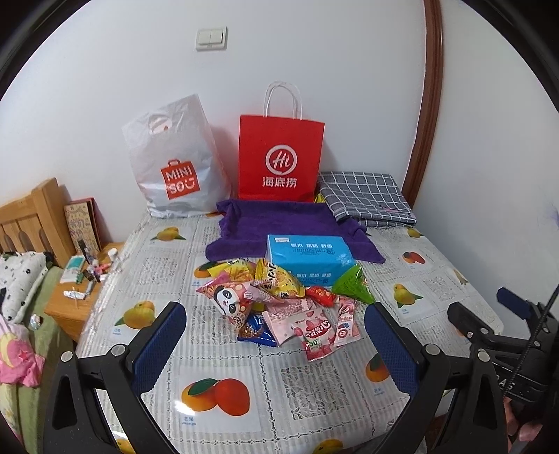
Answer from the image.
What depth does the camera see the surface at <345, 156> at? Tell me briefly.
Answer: The surface at <345, 156> sits about 68 cm away.
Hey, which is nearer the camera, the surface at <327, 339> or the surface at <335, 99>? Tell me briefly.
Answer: The surface at <327, 339> is in front.
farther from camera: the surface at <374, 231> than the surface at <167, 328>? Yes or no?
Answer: Yes
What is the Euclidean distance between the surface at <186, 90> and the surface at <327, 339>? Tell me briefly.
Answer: About 69 cm apart.
